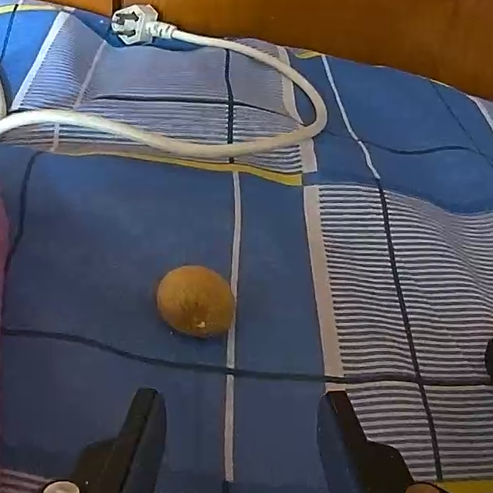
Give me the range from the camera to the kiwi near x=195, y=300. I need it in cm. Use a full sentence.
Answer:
In camera coordinates, the kiwi near x=195, y=300 has a depth of 17.1 centimeters.
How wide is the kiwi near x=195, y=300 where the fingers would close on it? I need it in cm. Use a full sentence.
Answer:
Measured across, the kiwi near x=195, y=300 comes to 2.9 centimeters.
